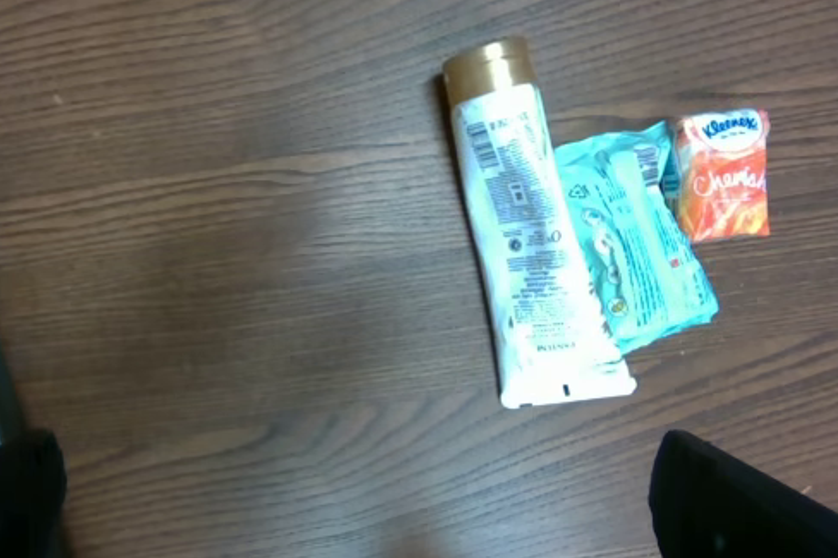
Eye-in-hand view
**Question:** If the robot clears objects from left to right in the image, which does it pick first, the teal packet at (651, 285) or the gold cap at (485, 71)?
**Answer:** the gold cap

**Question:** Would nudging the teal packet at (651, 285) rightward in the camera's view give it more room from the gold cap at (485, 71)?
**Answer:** yes

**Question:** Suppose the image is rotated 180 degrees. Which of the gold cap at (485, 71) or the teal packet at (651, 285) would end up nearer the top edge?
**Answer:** the teal packet

